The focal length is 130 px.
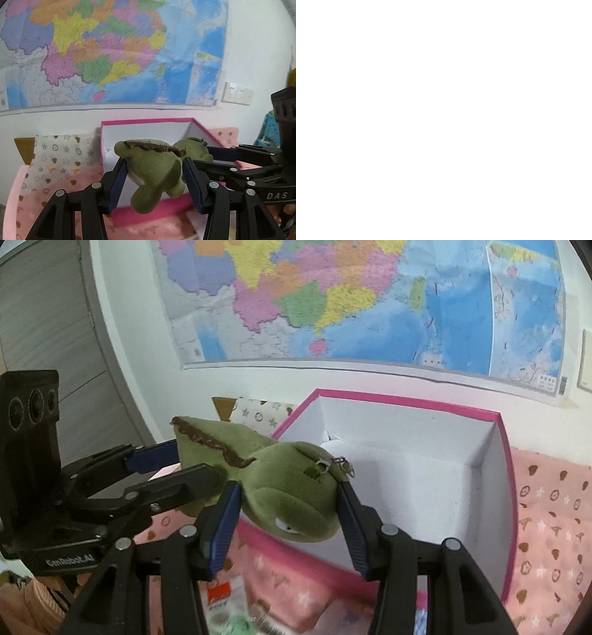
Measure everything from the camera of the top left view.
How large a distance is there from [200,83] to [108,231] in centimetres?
47.5

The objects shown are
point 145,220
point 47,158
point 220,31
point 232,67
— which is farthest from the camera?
point 232,67

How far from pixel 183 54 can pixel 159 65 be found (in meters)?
0.086

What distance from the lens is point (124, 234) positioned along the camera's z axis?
169 millimetres

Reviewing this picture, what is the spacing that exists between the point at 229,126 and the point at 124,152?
1.950 feet

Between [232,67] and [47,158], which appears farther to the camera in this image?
[232,67]

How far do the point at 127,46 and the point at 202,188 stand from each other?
34.3cm

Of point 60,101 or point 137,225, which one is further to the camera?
point 60,101

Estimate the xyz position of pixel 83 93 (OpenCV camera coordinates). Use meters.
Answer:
(-0.173, -0.071, 0.314)

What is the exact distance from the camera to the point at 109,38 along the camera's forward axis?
0.918 ft

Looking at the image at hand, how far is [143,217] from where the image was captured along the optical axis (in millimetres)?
179

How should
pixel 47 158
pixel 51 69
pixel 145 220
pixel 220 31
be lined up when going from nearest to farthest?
pixel 145 220, pixel 51 69, pixel 47 158, pixel 220 31

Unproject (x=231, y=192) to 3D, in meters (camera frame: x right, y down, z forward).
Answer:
(0.054, 0.047, 0.062)

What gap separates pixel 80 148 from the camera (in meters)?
0.337

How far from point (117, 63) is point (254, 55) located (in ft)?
1.980

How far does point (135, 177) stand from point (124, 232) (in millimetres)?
177

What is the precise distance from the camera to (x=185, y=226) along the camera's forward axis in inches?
7.56

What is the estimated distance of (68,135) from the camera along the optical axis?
0.339 m

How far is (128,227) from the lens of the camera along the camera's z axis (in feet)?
0.603

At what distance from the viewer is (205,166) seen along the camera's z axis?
4.23 inches

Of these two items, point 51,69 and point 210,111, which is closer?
point 51,69

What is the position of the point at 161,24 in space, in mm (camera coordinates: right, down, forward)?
(33, -265, 291)

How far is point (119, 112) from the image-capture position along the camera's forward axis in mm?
367
